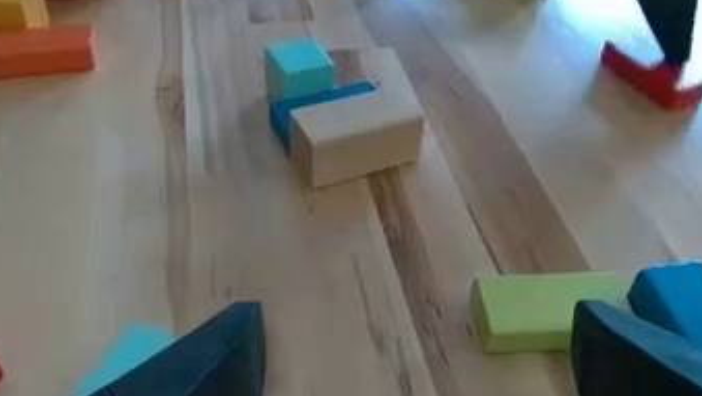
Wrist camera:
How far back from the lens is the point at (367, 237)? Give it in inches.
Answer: 12.2
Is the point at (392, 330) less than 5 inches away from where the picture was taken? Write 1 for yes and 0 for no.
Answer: 0
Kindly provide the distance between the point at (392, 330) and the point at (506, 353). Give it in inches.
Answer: 1.8
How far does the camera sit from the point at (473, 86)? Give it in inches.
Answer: 16.0
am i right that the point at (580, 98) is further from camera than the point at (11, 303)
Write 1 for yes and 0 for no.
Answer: 1
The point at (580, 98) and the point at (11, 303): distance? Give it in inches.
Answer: 12.6
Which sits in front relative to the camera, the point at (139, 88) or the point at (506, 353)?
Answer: point at (506, 353)
